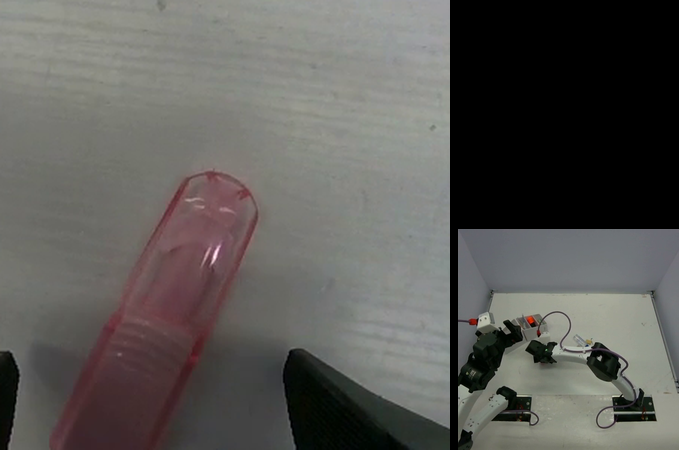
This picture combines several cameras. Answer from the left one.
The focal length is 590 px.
The range from the camera to the spot at column 270, row 348 is 6.0 inches.
Looking through the camera, the spot at column 252, row 136 is about 5.7 inches away.
From the spot at column 1, row 101 to the spot at column 426, row 313 it is 4.6 inches.
The vector from the spot at column 308, row 119 to the spot at column 270, row 348 has a length of 2.2 inches.
The spot at column 308, row 119 is at a depth of 5.7 inches.
